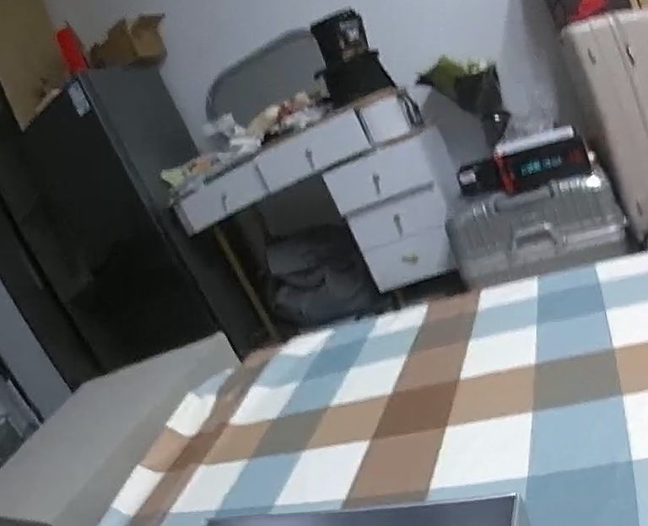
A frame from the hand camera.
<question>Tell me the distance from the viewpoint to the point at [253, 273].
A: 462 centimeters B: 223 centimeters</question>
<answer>B</answer>
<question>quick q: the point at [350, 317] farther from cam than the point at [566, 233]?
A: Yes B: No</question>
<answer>A</answer>
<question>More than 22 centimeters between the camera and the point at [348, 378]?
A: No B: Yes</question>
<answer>B</answer>
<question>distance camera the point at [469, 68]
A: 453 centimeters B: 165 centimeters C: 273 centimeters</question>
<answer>B</answer>
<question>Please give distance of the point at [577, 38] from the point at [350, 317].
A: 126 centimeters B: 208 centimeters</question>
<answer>A</answer>
